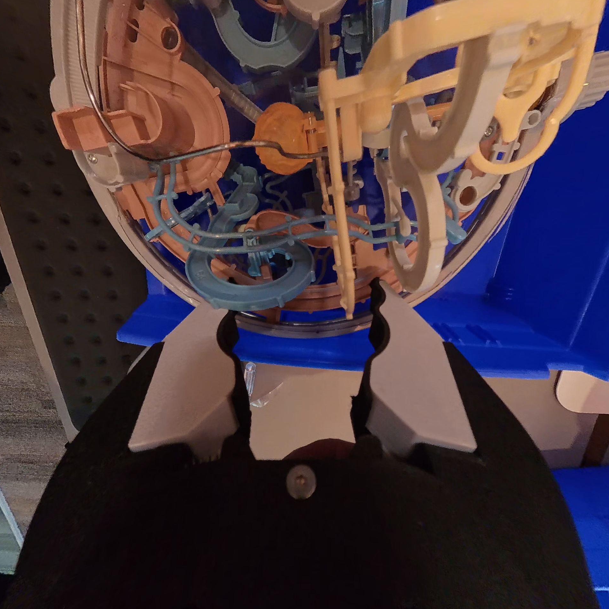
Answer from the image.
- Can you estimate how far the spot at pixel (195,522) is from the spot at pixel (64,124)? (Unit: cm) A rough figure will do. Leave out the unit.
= 12
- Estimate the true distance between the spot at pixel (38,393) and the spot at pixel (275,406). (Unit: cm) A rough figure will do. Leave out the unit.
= 163
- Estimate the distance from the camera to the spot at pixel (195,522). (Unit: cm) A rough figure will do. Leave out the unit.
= 4
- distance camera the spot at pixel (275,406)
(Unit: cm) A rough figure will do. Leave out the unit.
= 28
